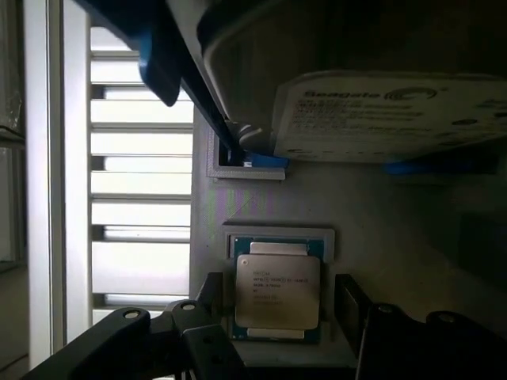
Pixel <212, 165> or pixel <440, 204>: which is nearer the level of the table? The one that's lower is pixel <440, 204>.
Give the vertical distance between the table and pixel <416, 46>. Measured up from the table, pixel <416, 46> is at 130 millimetres.
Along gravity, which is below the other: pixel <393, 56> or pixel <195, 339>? The one that's lower is pixel <195, 339>.
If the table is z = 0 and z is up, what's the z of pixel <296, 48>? Relative to the table, the height of pixel <296, 48> is 130 millimetres.
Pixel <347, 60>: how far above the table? Pixel <347, 60> is 127 millimetres above the table.
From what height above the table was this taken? The camera is 170 millimetres above the table.
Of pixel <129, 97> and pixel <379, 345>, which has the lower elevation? The one that's lower is pixel <129, 97>.
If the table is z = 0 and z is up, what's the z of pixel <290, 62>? Relative to the table, the height of pixel <290, 62> is 126 millimetres.
